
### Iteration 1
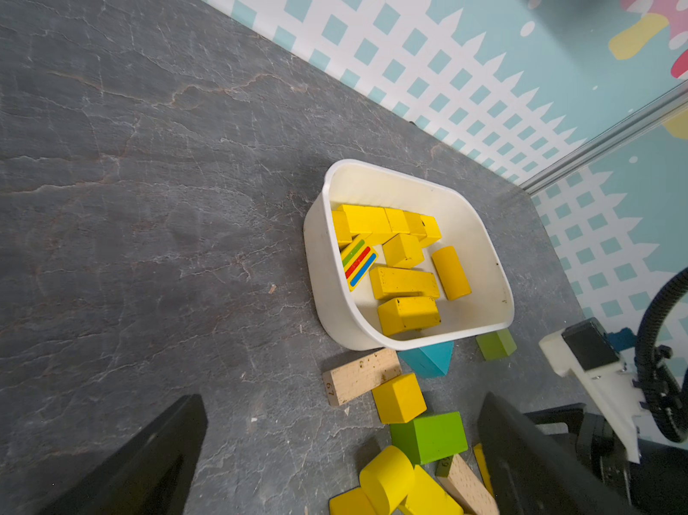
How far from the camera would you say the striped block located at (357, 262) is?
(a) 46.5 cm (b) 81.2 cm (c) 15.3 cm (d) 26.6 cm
d
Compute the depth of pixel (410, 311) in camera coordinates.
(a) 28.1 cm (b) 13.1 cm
a
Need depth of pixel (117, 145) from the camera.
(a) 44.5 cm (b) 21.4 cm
b

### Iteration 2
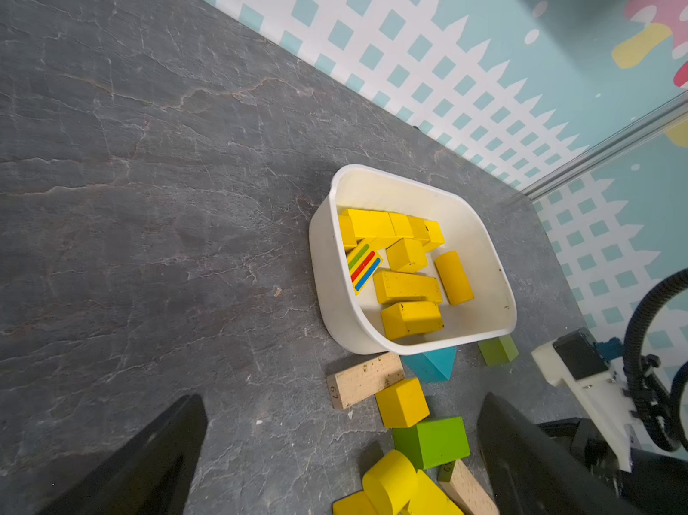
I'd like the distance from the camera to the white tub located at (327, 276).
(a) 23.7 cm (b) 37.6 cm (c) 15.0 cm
a
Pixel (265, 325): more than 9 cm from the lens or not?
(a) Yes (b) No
a
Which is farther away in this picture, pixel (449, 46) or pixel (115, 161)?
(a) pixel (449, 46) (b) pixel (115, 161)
a
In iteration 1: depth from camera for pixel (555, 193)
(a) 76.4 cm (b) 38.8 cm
a
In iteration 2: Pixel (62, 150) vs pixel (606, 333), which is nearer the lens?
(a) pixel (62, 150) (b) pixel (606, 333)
a
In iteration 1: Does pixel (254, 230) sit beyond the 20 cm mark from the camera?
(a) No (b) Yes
b
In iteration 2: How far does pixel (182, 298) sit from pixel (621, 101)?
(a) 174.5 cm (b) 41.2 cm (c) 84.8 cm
c
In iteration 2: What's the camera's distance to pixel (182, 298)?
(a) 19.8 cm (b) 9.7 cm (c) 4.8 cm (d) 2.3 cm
a
